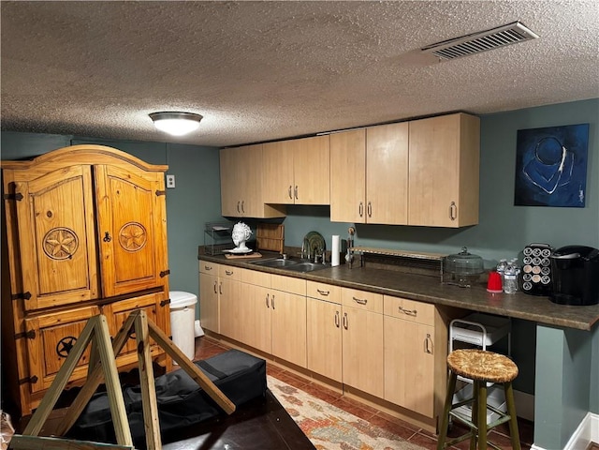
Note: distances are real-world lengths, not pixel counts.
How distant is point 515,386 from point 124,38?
128 inches

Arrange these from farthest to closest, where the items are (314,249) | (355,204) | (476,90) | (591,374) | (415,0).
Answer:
(314,249), (355,204), (591,374), (476,90), (415,0)

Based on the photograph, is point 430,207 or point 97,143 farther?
point 97,143

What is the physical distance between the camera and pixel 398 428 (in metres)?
2.87

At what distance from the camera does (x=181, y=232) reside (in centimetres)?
459

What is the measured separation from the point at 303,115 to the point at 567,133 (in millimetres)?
1750

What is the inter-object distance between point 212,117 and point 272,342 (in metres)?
2.16

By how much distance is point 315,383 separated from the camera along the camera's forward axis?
3553 mm

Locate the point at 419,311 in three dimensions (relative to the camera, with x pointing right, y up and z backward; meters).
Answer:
(0.82, -0.59, -2.78)

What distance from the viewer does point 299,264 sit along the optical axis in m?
4.18

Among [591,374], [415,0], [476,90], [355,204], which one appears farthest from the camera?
[355,204]

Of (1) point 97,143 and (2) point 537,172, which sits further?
(1) point 97,143

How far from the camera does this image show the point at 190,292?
4.68 meters

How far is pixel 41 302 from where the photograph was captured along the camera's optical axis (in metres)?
2.94

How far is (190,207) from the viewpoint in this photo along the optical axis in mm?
4648

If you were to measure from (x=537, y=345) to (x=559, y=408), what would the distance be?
0.35 metres

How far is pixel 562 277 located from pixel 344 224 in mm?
1980

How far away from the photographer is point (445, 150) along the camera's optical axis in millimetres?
2914

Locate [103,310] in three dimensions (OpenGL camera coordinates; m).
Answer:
(-1.55, -0.68, -3.22)

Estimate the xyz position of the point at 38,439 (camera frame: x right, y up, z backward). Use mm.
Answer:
(-635, -521, -992)

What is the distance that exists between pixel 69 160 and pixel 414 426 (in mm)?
3161

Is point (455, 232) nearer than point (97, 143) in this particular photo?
Yes

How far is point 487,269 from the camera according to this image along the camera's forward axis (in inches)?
121
